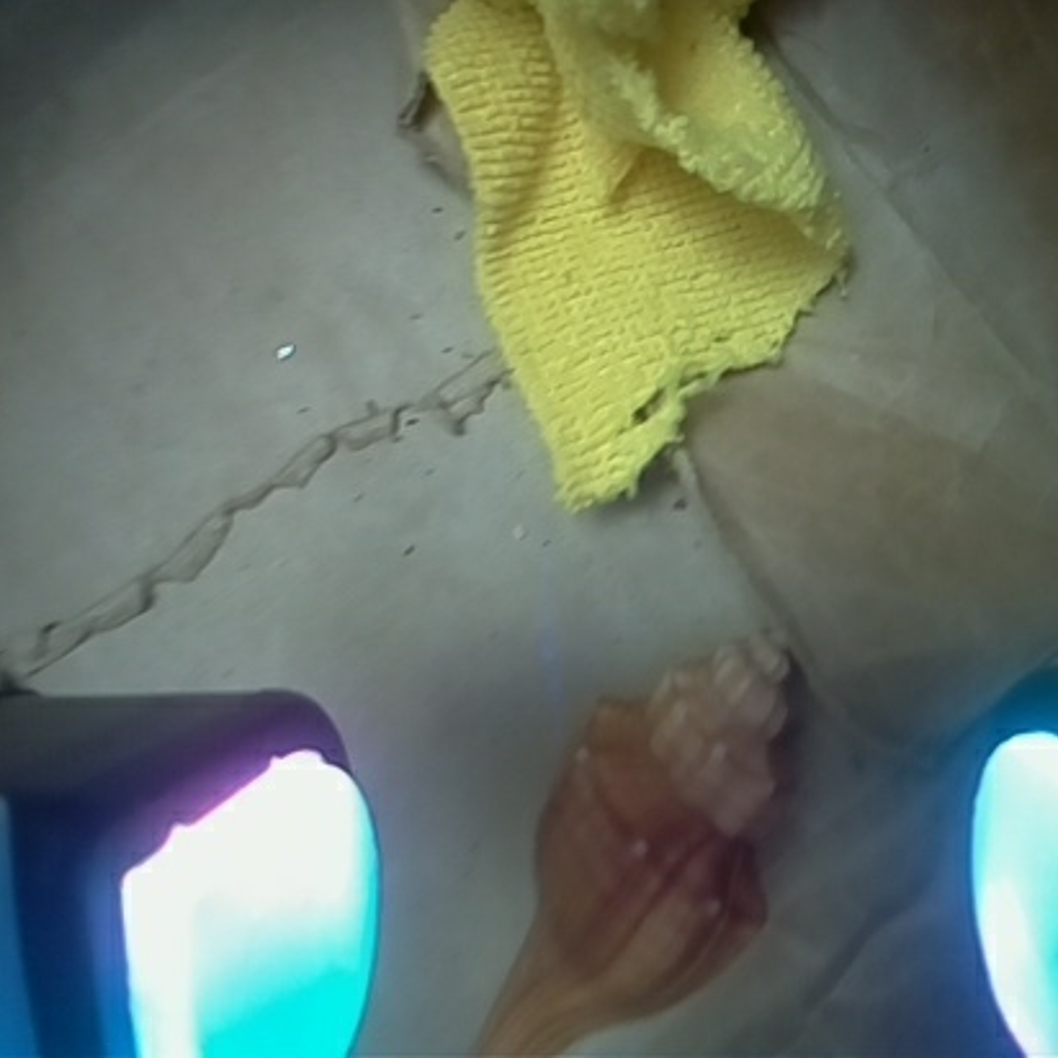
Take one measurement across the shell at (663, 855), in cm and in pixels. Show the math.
Physical span: about 2.9 cm
Opposite edges: (540, 821), (761, 883)
Apparent span = sqrt((761 - 540)^2 + (883 - 821)^2) = 230 px
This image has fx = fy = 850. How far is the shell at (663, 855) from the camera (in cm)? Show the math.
Distance = focal length * physical span / apparent span = 850 * 2.9 / 230 = 10.7 cm
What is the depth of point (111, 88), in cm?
12.6
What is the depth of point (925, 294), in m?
0.131
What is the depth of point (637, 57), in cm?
9.6
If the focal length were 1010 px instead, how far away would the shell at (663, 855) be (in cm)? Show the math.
Distance = focal length * physical span / apparent span = 1010 * 2.9 / 230 = 12.7 cm
